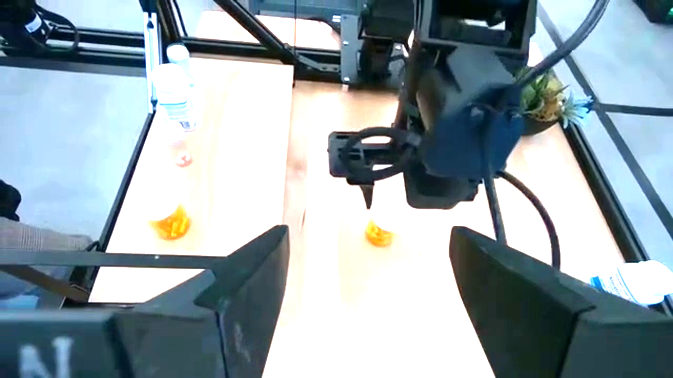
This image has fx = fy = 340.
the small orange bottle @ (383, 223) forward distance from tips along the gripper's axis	11.1 inches
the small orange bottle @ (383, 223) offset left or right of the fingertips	1.8 inches right
